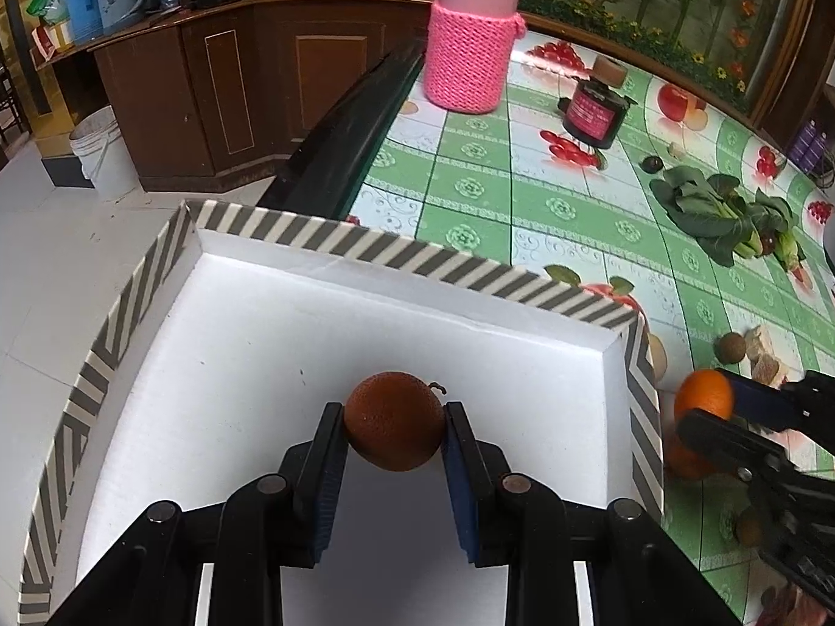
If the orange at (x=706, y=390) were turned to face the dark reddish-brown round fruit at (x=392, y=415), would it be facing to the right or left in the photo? Left
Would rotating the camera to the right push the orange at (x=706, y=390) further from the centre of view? No
